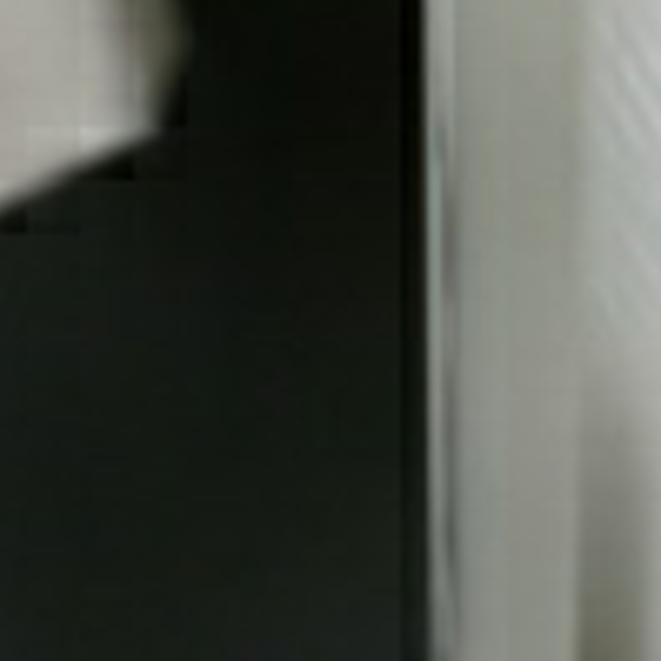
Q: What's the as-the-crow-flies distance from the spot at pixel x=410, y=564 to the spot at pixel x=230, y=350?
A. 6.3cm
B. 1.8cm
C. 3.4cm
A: C
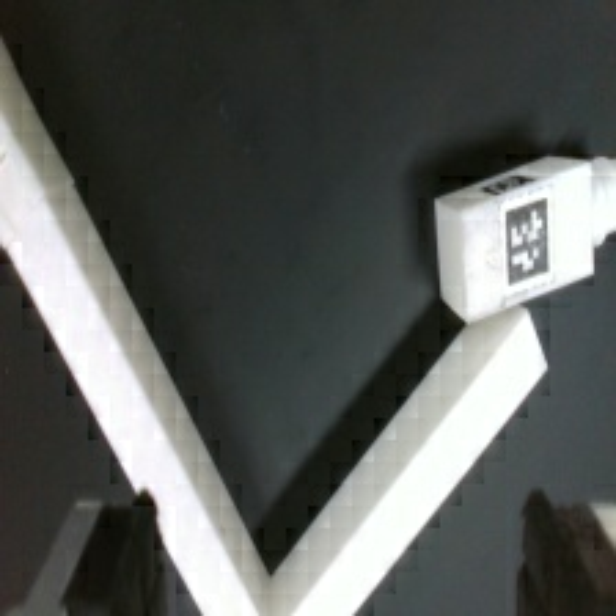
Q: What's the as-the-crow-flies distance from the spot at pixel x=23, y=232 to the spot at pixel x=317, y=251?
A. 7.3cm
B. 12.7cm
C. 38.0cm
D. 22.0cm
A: B
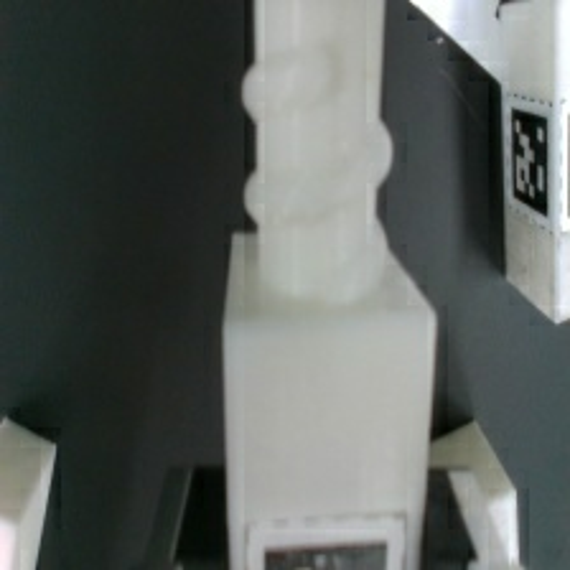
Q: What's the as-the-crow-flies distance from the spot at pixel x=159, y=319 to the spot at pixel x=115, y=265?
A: 2.0cm.
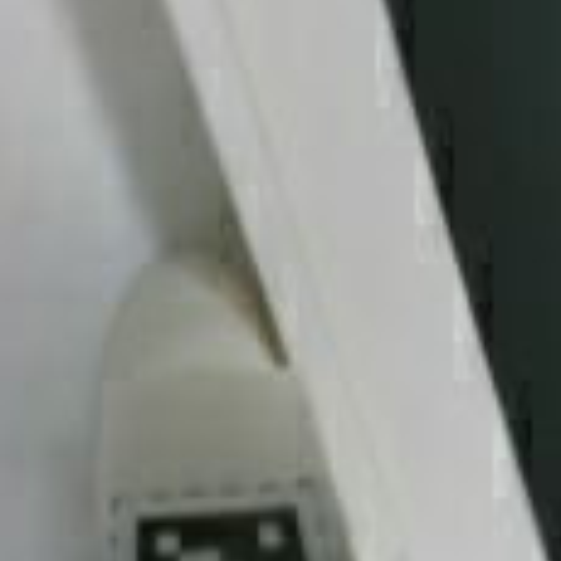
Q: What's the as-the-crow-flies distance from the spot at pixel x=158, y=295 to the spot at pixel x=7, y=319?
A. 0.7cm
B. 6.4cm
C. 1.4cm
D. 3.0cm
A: D
